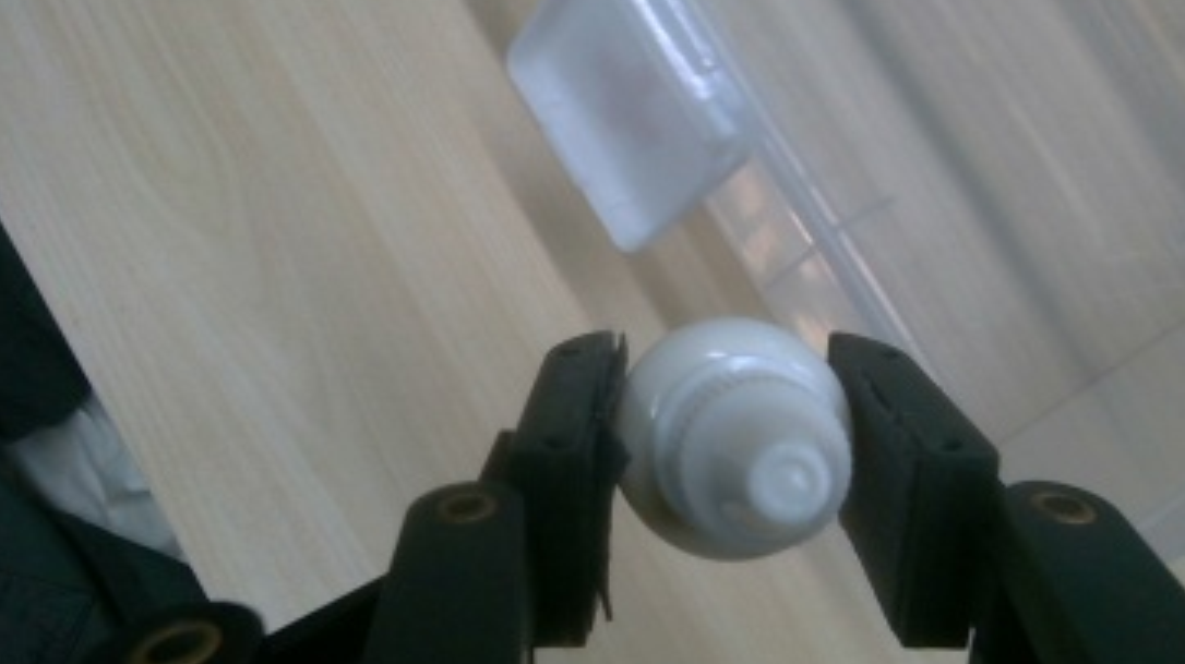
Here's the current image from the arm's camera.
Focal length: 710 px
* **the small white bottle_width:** 2.7 cm
